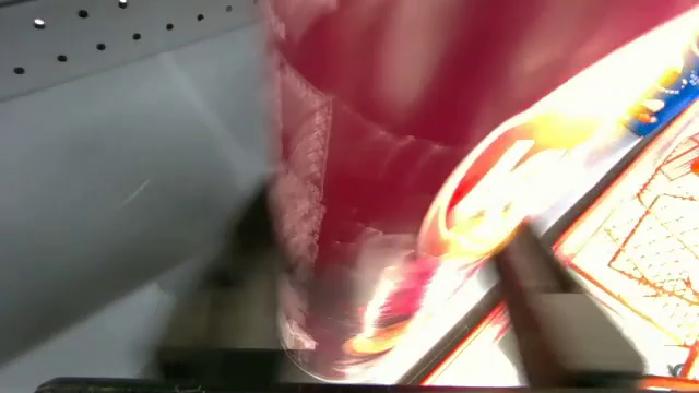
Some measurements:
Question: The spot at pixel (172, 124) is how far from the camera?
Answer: About 24.1 centimeters

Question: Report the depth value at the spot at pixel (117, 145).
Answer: About 22.7 centimeters

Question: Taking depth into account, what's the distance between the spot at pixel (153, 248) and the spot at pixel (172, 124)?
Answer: About 9.0 centimeters

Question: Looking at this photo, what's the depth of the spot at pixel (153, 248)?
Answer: About 19.9 centimeters

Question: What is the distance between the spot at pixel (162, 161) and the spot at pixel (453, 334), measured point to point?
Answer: About 20.9 centimeters

